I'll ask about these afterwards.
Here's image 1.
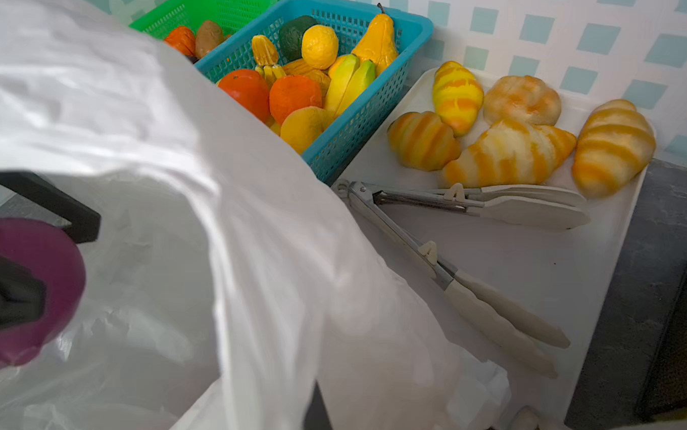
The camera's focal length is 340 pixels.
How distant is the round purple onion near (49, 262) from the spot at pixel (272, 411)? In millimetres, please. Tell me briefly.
approx 134 millimeters
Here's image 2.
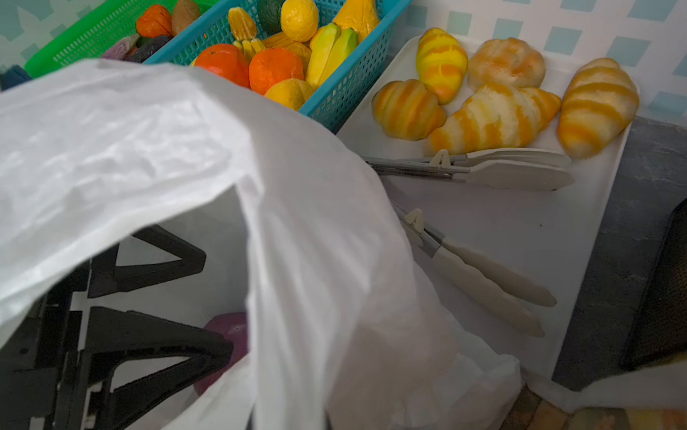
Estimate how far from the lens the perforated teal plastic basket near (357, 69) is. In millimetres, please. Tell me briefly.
About 389 millimeters.
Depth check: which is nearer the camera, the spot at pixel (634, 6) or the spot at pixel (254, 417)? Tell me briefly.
Should be the spot at pixel (254, 417).
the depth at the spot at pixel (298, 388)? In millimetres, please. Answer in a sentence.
I'd say 73 millimeters.
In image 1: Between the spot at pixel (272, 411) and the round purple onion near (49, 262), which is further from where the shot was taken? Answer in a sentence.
I think the round purple onion near (49, 262).
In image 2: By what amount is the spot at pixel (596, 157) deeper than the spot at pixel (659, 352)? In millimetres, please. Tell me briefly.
By about 117 millimeters.
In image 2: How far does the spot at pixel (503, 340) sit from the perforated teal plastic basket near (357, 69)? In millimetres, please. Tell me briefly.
Straight line: 287 millimeters.
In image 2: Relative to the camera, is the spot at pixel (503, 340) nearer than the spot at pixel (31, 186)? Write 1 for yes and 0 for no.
0
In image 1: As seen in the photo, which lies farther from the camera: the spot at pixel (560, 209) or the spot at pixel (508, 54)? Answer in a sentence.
The spot at pixel (508, 54) is further away.
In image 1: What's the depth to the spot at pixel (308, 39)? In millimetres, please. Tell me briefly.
About 467 millimeters from the camera.
